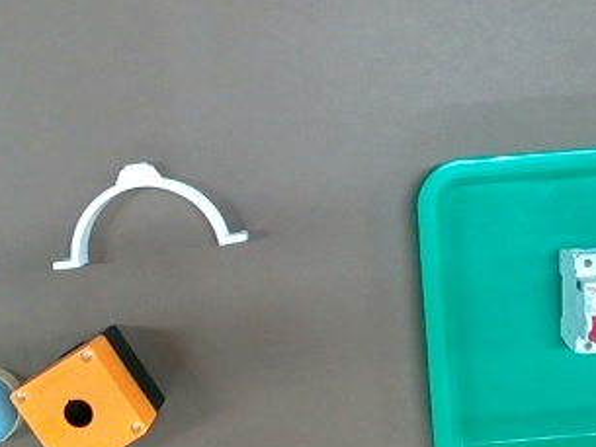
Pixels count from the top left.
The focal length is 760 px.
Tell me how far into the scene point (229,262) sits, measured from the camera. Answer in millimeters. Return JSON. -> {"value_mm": 609}
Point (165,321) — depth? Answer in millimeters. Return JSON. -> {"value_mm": 619}
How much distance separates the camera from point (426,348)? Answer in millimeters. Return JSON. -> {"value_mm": 583}
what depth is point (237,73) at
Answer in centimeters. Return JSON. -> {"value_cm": 58.7}
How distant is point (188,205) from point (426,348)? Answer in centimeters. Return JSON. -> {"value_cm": 21.7}
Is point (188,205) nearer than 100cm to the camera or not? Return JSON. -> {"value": true}
